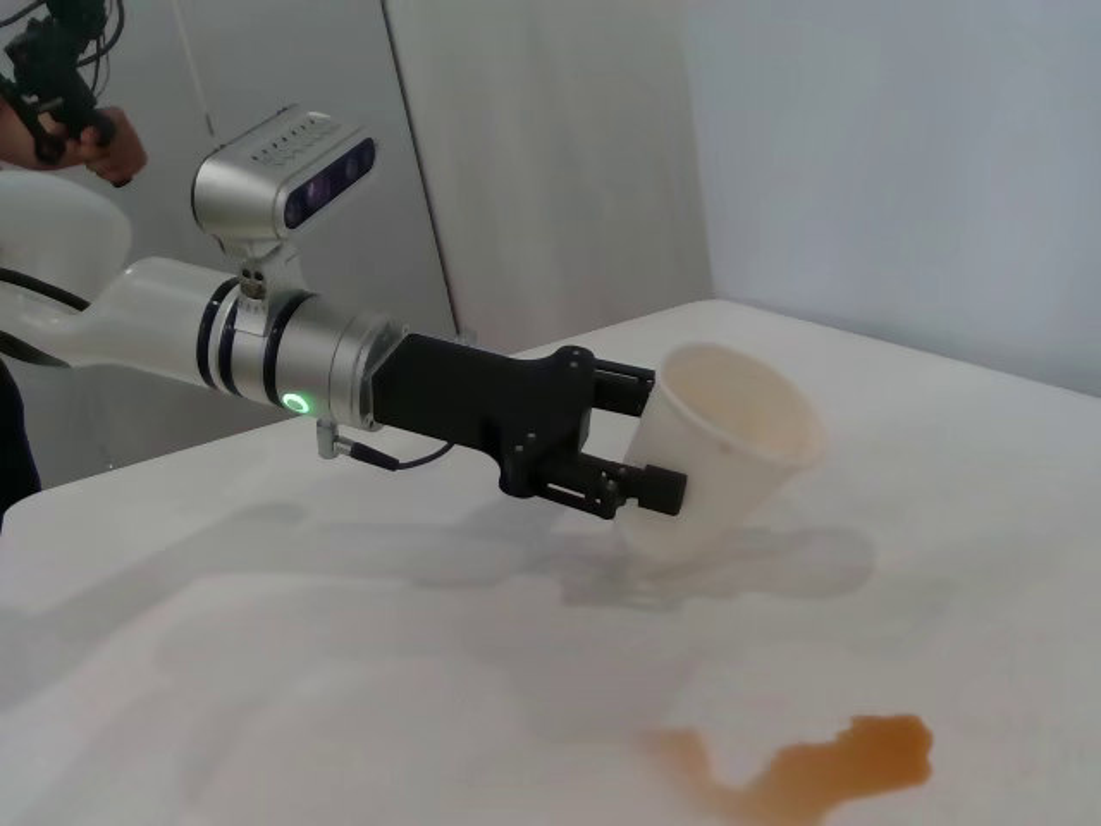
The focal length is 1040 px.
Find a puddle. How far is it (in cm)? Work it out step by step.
Location: (809, 764)
Edges: (674, 782), (931, 764)
Size in the image = √((931 − 674)² + (782 − 764)²) = 258 px
Physical size ≈ 8.2 cm
Depth = focal length × physical size ÷ size in the image = 1040 × 8.2 ÷ 258 = 33.1 cm
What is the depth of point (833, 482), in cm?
54.0
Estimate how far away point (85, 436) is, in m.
1.697
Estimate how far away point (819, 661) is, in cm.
39.8
